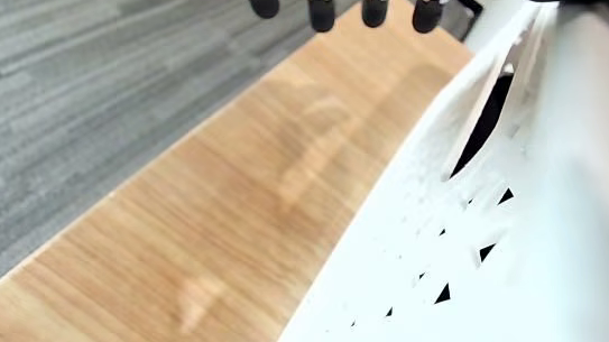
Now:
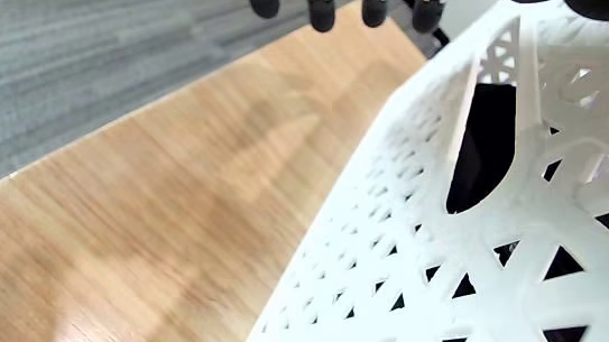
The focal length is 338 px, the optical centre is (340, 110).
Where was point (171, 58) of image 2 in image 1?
[214, 76]
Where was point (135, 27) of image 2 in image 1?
[179, 53]
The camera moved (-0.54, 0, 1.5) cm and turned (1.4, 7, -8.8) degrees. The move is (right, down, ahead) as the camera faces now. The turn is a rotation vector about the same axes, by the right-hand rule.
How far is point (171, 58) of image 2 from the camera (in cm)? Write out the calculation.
Same point in image 1: (214, 76)
Lens distortion: small
With the camera's turn undone = (214, 76) rotated by (-1.4, -7, 8.8) degrees = (172, 60)
Disparity in y = 60 − 58 = 2 px, too small to triangulate
Depth ≈ 64.8 cm
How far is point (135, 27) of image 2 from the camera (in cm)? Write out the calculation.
Same point in image 1: (179, 53)
Lens distortion: small
With the camera's turn undone = (179, 53) rotated by (-1.4, -7, 8.8) degrees = (137, 29)
Disparity in x = 137 − 135 = 2 px, too small to triangulate
Depth ≈ 63.6 cm
